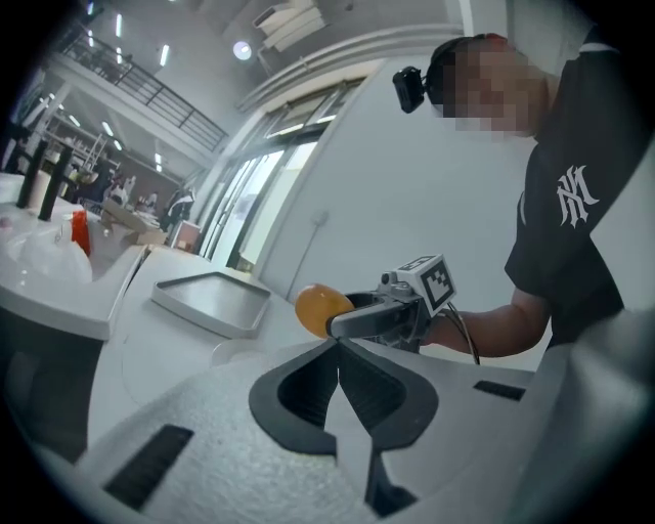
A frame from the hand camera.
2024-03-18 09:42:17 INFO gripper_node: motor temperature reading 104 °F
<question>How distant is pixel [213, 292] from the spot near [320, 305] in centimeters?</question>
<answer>About 43.2 centimetres</answer>
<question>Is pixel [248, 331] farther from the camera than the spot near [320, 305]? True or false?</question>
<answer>True</answer>
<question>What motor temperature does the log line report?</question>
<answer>104 °F</answer>
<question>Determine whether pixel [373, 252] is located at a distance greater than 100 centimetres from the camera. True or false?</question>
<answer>False</answer>
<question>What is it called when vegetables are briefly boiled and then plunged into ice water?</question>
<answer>Blanching</answer>
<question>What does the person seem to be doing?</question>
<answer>Gripping a rounded object with a hand-held gripper</answer>
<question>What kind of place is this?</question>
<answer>A large indoor workspace with an upper level</answer>
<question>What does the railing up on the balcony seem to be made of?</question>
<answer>Metal</answer>
